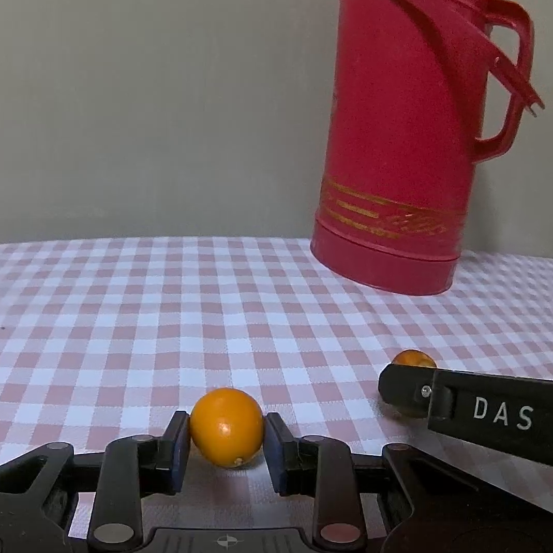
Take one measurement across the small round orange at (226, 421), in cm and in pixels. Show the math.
Real span ≈ 3.1 cm
Opposite edges: (226, 388), (226, 467)
Apparent span = 467 - 388 = 79 px
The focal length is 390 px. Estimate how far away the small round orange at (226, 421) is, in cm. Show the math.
Distance = focal length * real span / apparent span = 390 * 3.1 / 79 = 15.3 cm
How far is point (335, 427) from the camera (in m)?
0.187
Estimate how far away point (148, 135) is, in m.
0.362
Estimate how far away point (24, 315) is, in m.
0.256
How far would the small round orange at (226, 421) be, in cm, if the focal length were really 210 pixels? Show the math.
Distance = focal length * real span / apparent span = 210 * 3.1 / 79 = 8.2 cm
